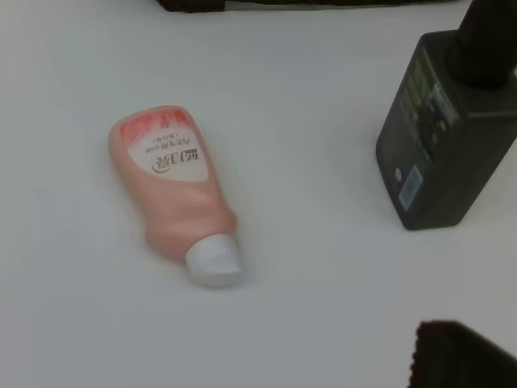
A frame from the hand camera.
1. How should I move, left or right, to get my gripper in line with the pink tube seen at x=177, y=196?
Right.
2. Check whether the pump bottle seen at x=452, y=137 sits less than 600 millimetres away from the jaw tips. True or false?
True.
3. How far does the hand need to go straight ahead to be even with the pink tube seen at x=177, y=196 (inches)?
10.2 inches.
